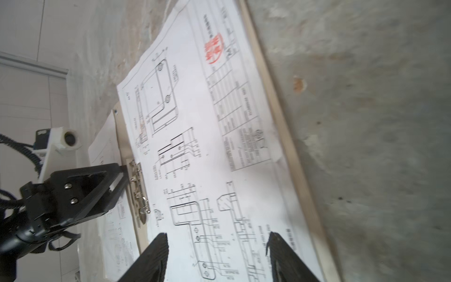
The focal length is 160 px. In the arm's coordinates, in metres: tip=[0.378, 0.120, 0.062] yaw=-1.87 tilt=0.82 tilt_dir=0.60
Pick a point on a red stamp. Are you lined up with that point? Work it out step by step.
Red stamp: at (215, 45)
Spot straight below the gripper: (252, 216)
Offset right in the image ~ -0.034 m
Offset up in the image ~ 0.142 m
Image right, in the arm's axes = (cos(yaw), sin(yaw)) = (cos(-1.87), sin(-1.87)) = (-0.295, -0.956)
Image up, in the arm's axes = (-sin(yaw), cos(yaw)) = (0.956, -0.295)
Move = offset right * image right + offset up * image up = -0.034 * (-0.295, -0.956) + 0.142 * (0.956, -0.295) = (0.146, -0.009) m
New position = tip + move = (0.378, 0.120) + (0.146, -0.009) = (0.524, 0.111) m
Length of the move = sqrt(0.146**2 + (-0.009)**2) = 0.146 m
Lined up (within 0.02 m)? 0.146 >= 0.02, so no
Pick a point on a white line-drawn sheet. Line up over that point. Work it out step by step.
White line-drawn sheet: at (202, 131)
Spot straight below the gripper: (252, 216)
Offset right in the image ~ -0.053 m
Offset up in the image ~ 0.068 m
Image right, in the arm's axes = (cos(yaw), sin(yaw)) = (cos(-1.87), sin(-1.87)) = (-0.295, -0.956)
Image up, in the arm's axes = (-sin(yaw), cos(yaw)) = (0.956, -0.295)
Move = offset right * image right + offset up * image up = -0.053 * (-0.295, -0.956) + 0.068 * (0.956, -0.295) = (0.081, 0.031) m
New position = tip + move = (0.378, 0.120) + (0.081, 0.031) = (0.459, 0.151) m
Length of the move = sqrt(0.081**2 + 0.031**2) = 0.087 m
Already lined up (within 0.02 m)? 0.087 >= 0.02, so no
